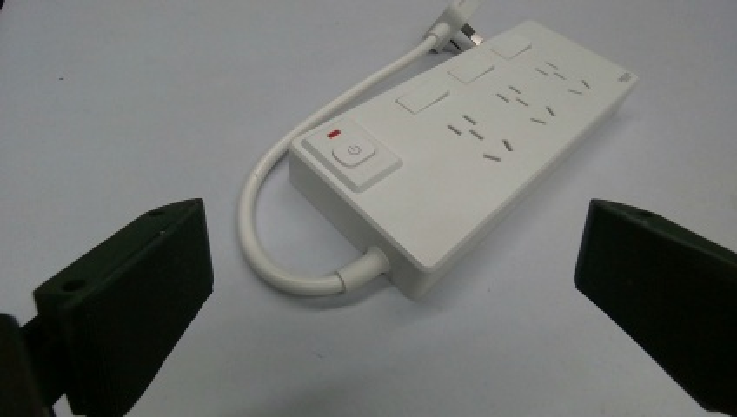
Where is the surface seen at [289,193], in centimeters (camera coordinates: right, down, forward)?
(-3.8, -0.7, 18.3)

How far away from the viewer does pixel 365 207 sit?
15.2 centimetres

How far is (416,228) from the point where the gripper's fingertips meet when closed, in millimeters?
39

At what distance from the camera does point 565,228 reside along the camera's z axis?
0.19 meters

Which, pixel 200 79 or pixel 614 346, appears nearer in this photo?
pixel 614 346

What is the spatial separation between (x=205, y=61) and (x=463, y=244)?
197 mm

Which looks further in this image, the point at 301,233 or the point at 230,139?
the point at 230,139

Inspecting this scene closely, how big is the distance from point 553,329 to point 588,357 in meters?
0.02

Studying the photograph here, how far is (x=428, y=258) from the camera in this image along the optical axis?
14.2 centimetres

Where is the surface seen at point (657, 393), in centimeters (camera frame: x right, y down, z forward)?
(11.4, 7.3, 14.7)

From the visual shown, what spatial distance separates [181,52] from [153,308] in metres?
0.22

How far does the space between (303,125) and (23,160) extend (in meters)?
0.13

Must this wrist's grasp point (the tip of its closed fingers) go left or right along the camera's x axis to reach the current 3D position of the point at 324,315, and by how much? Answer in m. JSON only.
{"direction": "left", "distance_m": 0.028}

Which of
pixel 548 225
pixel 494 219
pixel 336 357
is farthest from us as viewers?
pixel 548 225

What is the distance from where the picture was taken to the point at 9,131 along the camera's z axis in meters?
0.19

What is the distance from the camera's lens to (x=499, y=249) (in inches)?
7.03

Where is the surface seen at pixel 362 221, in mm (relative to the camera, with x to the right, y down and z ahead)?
(-3, 5, 153)

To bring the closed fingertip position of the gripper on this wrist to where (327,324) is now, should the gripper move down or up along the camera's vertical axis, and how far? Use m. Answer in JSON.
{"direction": "down", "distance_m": 0.043}

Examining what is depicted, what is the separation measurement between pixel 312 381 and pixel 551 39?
0.853ft

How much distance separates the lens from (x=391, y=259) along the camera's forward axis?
0.15 m

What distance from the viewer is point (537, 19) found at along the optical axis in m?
0.33

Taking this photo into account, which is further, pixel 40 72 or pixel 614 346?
pixel 40 72

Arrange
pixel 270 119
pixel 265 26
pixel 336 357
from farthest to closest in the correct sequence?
pixel 265 26, pixel 270 119, pixel 336 357

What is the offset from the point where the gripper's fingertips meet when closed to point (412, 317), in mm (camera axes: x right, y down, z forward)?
(8, 42, 42)

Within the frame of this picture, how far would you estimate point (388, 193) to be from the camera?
0.16m

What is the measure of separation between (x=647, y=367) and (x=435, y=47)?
0.21 metres

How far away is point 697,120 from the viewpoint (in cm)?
26.2
